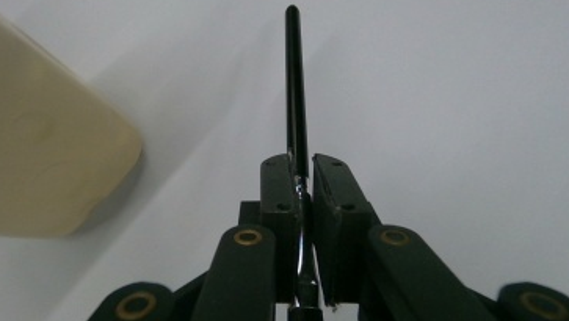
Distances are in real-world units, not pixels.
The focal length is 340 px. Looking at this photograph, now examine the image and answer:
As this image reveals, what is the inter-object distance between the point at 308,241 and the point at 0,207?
5.30 inches

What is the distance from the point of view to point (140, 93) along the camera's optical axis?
216mm

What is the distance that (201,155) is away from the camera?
0.653ft

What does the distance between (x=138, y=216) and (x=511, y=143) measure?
0.685 feet

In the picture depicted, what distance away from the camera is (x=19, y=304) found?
7.13 inches

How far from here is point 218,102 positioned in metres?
0.21

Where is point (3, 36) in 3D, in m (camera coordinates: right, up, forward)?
(-0.093, 0.041, 0.107)

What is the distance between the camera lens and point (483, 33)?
0.21 metres

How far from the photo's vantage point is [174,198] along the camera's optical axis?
19.2 cm

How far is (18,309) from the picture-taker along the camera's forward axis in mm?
180

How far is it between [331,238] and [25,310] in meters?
0.20

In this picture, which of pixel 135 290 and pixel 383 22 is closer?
pixel 135 290

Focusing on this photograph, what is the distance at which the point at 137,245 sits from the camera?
0.19 m

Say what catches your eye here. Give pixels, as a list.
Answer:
- slim black brush (295,86)

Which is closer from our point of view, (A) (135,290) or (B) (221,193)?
(A) (135,290)

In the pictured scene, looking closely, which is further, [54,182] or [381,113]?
[381,113]

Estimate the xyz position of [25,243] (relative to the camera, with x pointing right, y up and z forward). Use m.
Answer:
(-0.154, -0.050, 0.192)

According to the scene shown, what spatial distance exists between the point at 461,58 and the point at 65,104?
0.686 ft
